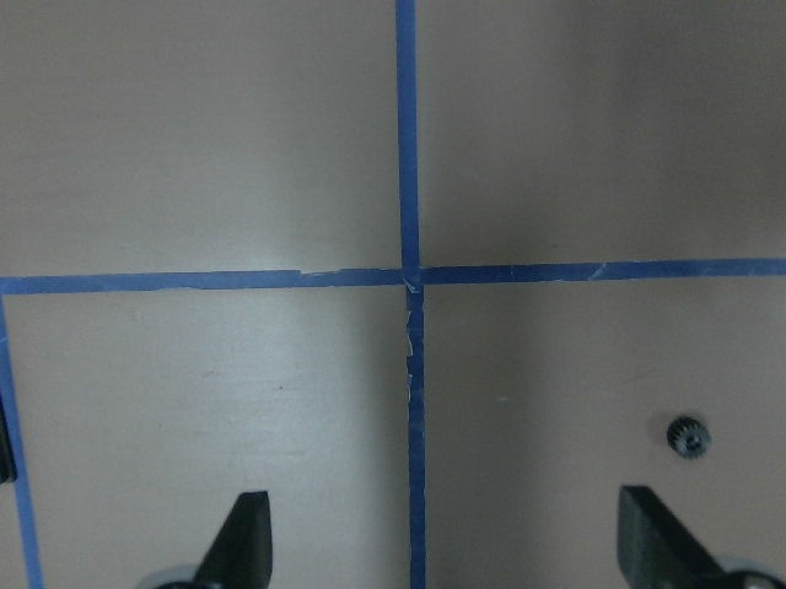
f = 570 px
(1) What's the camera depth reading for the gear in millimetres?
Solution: The gear sits about 336mm away.
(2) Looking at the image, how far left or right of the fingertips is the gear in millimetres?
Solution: That's 160mm right.
